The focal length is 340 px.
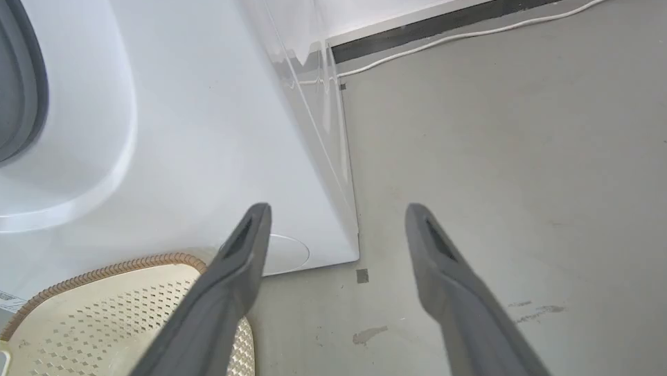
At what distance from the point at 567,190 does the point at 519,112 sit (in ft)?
0.554

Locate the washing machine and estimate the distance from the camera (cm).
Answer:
(164, 121), 25.6 cm

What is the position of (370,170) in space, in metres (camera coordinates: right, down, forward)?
(0.062, -0.031, 0.596)

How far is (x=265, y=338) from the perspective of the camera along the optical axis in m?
0.462

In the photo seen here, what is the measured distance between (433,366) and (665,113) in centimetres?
51.6

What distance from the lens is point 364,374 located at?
1.332ft

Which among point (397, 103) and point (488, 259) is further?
point (397, 103)

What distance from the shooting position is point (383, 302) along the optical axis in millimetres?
453

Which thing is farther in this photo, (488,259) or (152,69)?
(488,259)

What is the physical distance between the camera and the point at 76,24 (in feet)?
0.709

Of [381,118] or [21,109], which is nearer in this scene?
[21,109]

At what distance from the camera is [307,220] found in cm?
37.5

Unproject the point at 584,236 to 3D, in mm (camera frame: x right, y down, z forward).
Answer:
(323, 62, 436)

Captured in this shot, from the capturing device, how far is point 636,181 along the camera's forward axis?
458 mm

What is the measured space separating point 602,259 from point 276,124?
42.8cm

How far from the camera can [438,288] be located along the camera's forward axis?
0.082 metres

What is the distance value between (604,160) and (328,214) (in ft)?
1.381

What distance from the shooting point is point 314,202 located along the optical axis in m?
0.349
